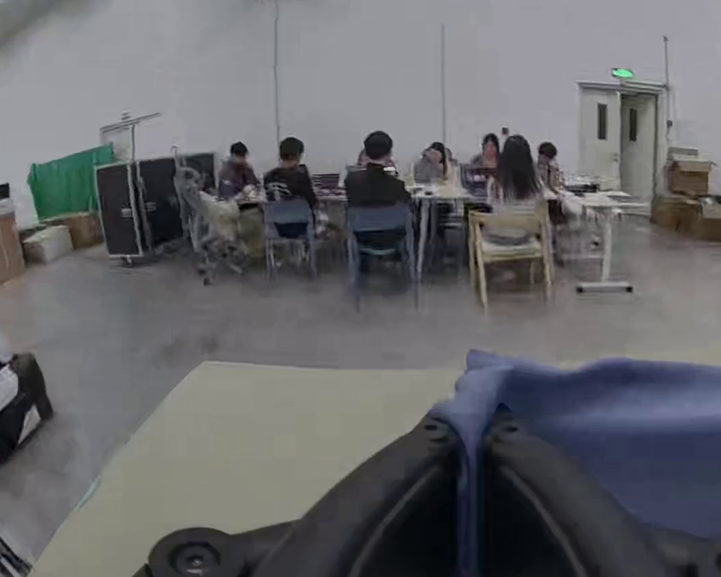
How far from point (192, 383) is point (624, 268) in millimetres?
3664

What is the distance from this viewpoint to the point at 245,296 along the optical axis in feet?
11.376

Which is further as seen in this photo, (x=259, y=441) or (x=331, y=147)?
(x=331, y=147)

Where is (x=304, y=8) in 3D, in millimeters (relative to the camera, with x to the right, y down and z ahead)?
(-1130, -4151, 4907)

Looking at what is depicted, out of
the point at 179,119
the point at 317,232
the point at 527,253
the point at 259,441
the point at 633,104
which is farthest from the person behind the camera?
the point at 179,119

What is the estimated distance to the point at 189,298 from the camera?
3551 mm

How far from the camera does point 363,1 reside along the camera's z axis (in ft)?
15.390

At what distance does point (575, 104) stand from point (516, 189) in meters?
3.668

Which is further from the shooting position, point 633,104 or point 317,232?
point 633,104

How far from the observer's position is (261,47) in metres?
5.260

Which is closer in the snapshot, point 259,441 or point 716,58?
point 259,441

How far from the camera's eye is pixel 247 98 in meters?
5.598

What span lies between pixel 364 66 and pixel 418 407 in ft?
17.528

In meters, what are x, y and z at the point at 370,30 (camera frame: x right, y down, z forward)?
(-0.058, -3.711, 4.844)

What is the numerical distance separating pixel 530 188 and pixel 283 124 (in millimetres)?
4487

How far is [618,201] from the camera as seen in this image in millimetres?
2412

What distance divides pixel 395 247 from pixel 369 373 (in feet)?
5.454

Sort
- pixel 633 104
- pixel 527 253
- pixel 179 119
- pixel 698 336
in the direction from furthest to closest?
pixel 179 119 > pixel 633 104 > pixel 527 253 > pixel 698 336

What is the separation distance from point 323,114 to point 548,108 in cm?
336.3

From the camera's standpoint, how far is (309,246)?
3.492 metres

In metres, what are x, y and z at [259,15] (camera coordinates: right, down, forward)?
(-1.886, -4.150, 5.071)

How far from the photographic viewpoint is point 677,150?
14.027 feet

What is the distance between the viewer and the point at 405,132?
208.21 inches
